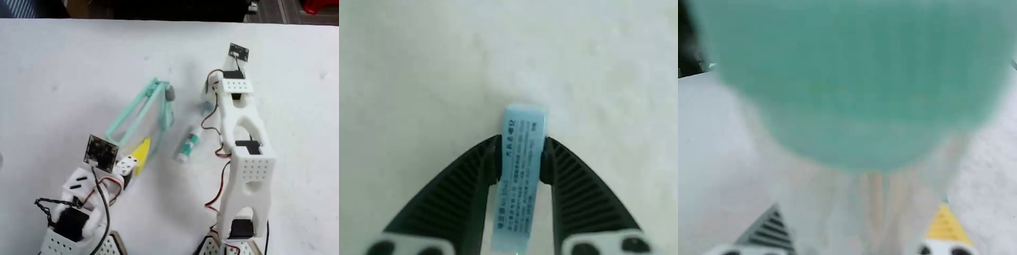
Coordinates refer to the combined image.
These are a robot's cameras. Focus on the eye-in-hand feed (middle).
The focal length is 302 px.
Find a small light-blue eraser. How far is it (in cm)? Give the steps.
Position in the image: (524, 129)
Edge pixels: (513, 253), (526, 106)
Size in pixels = √((526 - 513)² + (253 - 106)²) = 148 px
Actual size ≈ 6.8 cm
Distance = focal length × actual size / size in pixels = 302 × 6.8 / 148 = 13.9 cm
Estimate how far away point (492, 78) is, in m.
0.147
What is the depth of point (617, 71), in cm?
14.1
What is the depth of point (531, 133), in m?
0.130
